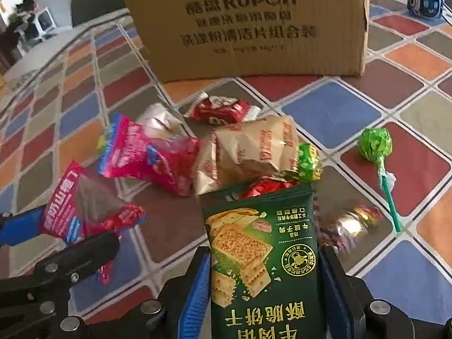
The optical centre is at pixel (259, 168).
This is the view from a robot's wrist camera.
### quick one: x, y, z of the green lollipop from the camera in millimeters? axes x right, y down, z forward.
(74, -23, 182)

